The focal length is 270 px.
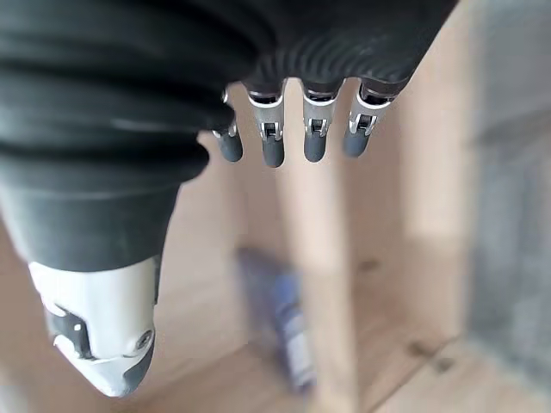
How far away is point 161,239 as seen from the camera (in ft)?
0.24

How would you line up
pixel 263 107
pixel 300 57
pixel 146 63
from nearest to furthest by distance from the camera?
pixel 146 63, pixel 300 57, pixel 263 107

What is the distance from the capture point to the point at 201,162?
0.07m

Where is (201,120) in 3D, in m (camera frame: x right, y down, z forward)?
(-0.013, -0.022, 0.059)

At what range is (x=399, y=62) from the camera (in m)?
0.07

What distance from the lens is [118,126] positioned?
0.05 metres

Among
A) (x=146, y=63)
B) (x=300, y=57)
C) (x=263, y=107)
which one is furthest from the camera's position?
(x=263, y=107)

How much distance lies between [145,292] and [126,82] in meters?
0.05

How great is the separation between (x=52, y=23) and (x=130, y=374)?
8.9 centimetres

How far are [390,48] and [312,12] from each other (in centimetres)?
2.6

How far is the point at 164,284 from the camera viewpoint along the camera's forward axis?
1.959 ft

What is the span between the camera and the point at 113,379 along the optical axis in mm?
80

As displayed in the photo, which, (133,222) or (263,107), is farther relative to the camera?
(263,107)

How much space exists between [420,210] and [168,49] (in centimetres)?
70.3

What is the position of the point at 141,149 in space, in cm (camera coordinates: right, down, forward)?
(-2.3, -1.4, 5.3)

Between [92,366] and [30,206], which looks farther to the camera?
[92,366]

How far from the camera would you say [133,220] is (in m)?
0.06

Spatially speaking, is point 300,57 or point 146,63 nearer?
point 146,63

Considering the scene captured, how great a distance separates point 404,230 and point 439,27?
0.69 metres

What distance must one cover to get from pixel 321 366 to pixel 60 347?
1.652ft

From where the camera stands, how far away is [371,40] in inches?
2.55

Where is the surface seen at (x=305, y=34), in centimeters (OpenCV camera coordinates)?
(1.0, -4.1, 6.0)

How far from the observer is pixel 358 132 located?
159 mm
